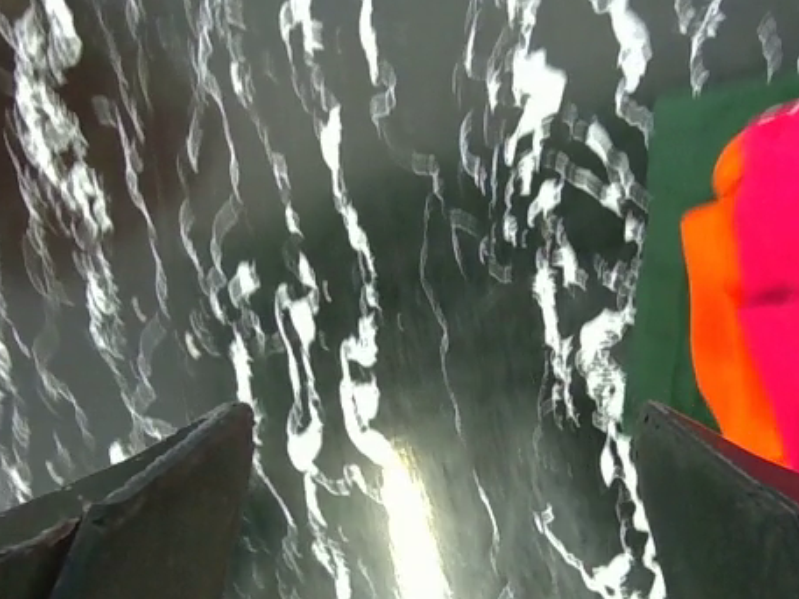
Operator: how far to the dark green t-shirt near (694, 128) from the fingertips
Robot: 262 millimetres
